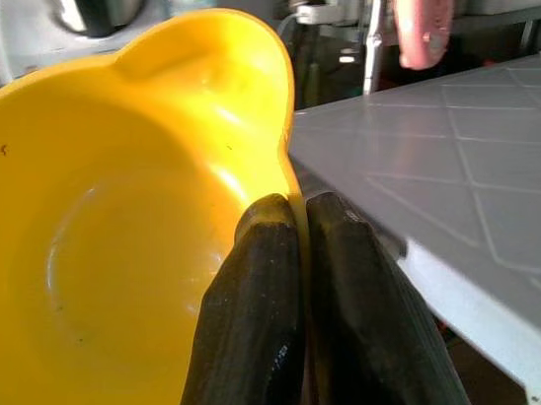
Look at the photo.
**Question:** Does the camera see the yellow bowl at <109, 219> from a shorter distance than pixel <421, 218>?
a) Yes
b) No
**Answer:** a

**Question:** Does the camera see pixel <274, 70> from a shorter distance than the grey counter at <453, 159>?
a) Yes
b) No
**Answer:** a

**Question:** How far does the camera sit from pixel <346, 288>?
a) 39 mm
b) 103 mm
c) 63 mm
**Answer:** c

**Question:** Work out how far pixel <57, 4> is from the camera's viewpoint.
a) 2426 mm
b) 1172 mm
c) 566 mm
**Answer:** c

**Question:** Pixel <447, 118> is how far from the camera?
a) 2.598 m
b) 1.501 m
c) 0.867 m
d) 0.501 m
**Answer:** d

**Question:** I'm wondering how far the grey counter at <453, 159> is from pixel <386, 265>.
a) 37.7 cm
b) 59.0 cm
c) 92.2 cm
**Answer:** a

